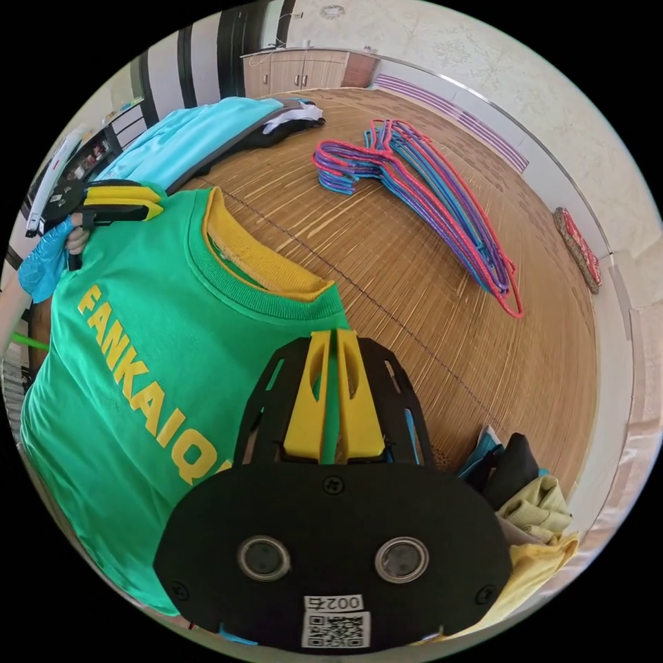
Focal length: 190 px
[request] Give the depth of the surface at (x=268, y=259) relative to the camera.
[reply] 20.2 cm
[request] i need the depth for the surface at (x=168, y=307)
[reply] 16.6 cm
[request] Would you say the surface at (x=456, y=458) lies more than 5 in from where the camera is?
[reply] yes
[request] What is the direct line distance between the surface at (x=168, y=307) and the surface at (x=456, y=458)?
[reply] 40.9 cm
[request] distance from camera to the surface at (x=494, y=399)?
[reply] 23.2 cm
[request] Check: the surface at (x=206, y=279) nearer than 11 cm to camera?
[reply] no
